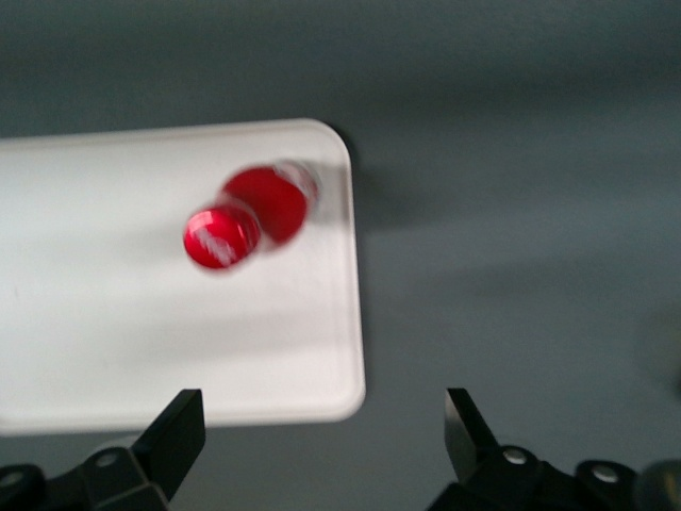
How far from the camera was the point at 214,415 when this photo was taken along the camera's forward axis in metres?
0.392

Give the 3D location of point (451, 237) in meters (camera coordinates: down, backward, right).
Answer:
(-0.015, -0.348, 0.090)

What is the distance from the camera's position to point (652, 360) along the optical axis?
14.83 inches

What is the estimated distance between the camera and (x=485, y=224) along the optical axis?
1.130ft

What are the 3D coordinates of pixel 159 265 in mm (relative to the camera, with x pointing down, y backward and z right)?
(8, -354, -161)

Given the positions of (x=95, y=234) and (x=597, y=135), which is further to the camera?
(x=95, y=234)

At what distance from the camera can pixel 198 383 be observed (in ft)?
1.258

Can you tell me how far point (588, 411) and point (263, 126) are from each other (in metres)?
0.398

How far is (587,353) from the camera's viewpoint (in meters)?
0.375

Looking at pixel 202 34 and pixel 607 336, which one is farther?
pixel 607 336

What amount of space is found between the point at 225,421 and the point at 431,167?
0.304 m

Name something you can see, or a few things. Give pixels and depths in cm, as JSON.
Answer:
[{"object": "tray", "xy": [117, 340], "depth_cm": 37.3}]

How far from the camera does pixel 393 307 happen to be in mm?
364

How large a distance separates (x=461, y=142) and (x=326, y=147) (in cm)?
10.8

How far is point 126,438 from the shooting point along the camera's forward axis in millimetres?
405

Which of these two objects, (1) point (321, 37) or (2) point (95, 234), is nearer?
(1) point (321, 37)

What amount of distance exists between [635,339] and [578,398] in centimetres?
7.6

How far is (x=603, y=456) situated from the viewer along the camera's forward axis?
405mm
